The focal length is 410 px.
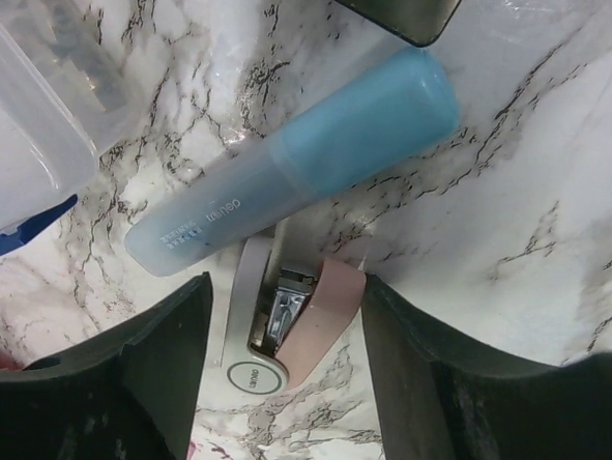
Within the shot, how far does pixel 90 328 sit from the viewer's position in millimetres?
200

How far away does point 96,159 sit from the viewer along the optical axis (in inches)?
3.79

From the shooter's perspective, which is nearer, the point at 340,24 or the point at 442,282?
the point at 340,24

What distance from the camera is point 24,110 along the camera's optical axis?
0.082 meters

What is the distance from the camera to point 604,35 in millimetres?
94

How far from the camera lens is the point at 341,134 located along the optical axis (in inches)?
3.92

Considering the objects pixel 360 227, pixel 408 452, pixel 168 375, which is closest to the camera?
pixel 408 452

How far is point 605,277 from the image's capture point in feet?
0.432

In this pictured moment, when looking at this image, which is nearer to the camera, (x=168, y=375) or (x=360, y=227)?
(x=168, y=375)

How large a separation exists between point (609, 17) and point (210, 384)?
0.694ft

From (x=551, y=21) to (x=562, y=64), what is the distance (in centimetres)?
1.1

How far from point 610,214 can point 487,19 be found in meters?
0.069

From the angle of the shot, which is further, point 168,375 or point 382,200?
point 382,200

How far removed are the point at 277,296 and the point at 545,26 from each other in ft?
0.349

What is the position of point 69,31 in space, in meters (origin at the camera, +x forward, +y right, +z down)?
(0.109, -0.064, -0.054)

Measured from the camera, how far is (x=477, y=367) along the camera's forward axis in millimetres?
67

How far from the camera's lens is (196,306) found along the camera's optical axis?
0.113 metres

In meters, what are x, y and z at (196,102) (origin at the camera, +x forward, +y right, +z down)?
(0.120, -0.033, -0.038)

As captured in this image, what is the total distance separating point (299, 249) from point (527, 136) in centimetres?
7.9

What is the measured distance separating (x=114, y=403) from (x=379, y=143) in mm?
77

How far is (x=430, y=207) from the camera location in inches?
5.03

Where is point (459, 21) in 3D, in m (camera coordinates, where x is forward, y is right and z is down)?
(0.097, 0.037, -0.050)

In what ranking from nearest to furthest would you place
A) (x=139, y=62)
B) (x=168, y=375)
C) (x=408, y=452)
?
(x=408, y=452), (x=168, y=375), (x=139, y=62)
